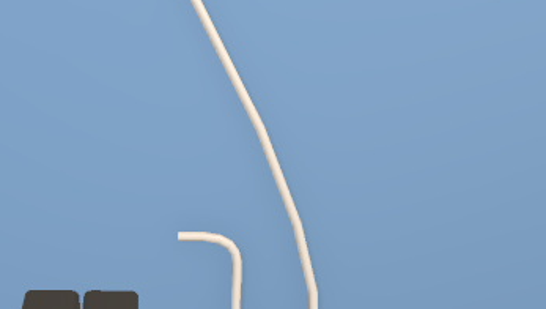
What's the distance from my viewpoint to pixel (161, 130)? (Unit: centimeters)
Answer:
Pixel (161, 130) is at a depth of 31.5 centimetres.
Which object, pixel (110, 115) or pixel (405, 270), has more distance to the camera?
Answer:
Given pixel (110, 115) and pixel (405, 270), the farther one from the lens is pixel (405, 270).
distance camera pixel (446, 100)
(Unit: centimeters)
Answer:
The estimated depth of pixel (446, 100) from the camera is 35.3 centimetres.
What's the depth to pixel (214, 117)? (Unit: centimeters)
Answer:
From the viewpoint of this photo, pixel (214, 117) is 32.2 centimetres away.
what is distance of pixel (98, 18) to the camera
(Unit: centimeters)
Answer:
Pixel (98, 18) is at a depth of 30.1 centimetres.
depth from camera for pixel (44, 171)
(Unit: centimeters)
Answer:
From the lens, pixel (44, 171) is about 30.2 centimetres away.
